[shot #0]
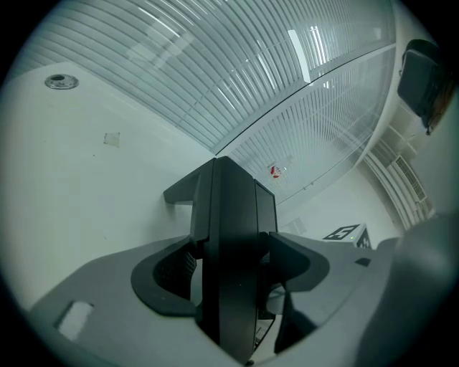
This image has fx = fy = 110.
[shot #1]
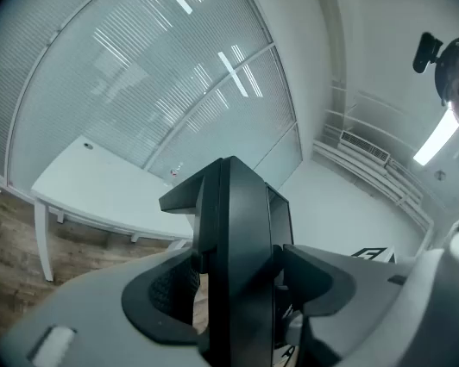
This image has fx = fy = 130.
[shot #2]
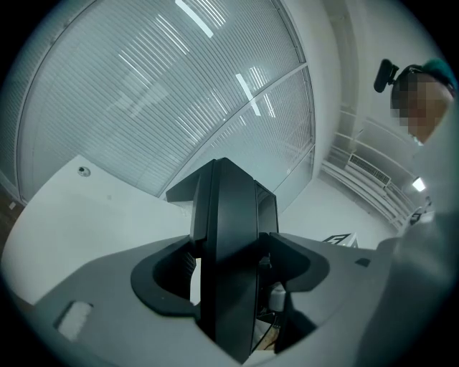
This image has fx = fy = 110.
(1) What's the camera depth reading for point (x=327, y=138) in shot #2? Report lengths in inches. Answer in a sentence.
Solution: In camera coordinates, point (x=327, y=138) in shot #2 has a depth of 60 inches.
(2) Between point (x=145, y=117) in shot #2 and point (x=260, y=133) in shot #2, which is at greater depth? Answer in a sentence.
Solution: Between point (x=145, y=117) in shot #2 and point (x=260, y=133) in shot #2, the greater distance from the camera belongs to point (x=260, y=133) in shot #2.
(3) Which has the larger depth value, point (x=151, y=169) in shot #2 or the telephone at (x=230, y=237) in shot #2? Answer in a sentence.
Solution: Ranking point (x=151, y=169) in shot #2 and the telephone at (x=230, y=237) in shot #2 by depth, the farther comes out as point (x=151, y=169) in shot #2.
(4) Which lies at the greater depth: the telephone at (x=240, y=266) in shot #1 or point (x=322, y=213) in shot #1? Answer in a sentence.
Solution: Between point (x=322, y=213) in shot #1 and the telephone at (x=240, y=266) in shot #1, the one that lies farther from the camera is point (x=322, y=213) in shot #1.
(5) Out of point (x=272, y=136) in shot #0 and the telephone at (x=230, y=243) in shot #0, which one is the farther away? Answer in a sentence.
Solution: Seen from the camera, of point (x=272, y=136) in shot #0 and the telephone at (x=230, y=243) in shot #0 the further one is point (x=272, y=136) in shot #0.
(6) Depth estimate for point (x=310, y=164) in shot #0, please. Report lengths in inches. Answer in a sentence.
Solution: Relative to the camera, point (x=310, y=164) in shot #0 sits at a depth of 28 inches.
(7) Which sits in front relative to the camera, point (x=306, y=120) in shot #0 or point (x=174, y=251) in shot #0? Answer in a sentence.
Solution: In the depth comparison of point (x=306, y=120) in shot #0 and point (x=174, y=251) in shot #0, the closer one is point (x=174, y=251) in shot #0.
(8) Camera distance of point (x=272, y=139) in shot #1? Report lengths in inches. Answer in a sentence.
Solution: The camera sees point (x=272, y=139) in shot #1 at a depth of 65 inches.
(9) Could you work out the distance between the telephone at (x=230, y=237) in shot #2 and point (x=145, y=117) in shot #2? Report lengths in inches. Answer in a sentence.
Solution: The actual distance between the telephone at (x=230, y=237) in shot #2 and point (x=145, y=117) in shot #2 is close to 24 inches.
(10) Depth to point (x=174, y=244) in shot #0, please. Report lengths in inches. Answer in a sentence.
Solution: Point (x=174, y=244) in shot #0 sits 3 inches from the camera.
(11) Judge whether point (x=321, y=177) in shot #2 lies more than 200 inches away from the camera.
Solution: No.
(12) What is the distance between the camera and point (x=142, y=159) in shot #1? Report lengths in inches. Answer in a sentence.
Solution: From where the picture was taken, point (x=142, y=159) in shot #1 is about 37 inches away.
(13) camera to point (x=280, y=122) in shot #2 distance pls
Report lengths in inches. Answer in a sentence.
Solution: The scene depth at point (x=280, y=122) in shot #2 is 33 inches.
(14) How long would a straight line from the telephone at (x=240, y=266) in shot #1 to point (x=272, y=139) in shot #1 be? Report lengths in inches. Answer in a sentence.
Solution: The 3D distance between the telephone at (x=240, y=266) in shot #1 and point (x=272, y=139) in shot #1 comes to 71 inches.
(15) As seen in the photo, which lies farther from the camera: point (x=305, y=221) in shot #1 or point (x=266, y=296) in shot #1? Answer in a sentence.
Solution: Of point (x=305, y=221) in shot #1 and point (x=266, y=296) in shot #1, the one sitting further away is point (x=305, y=221) in shot #1.
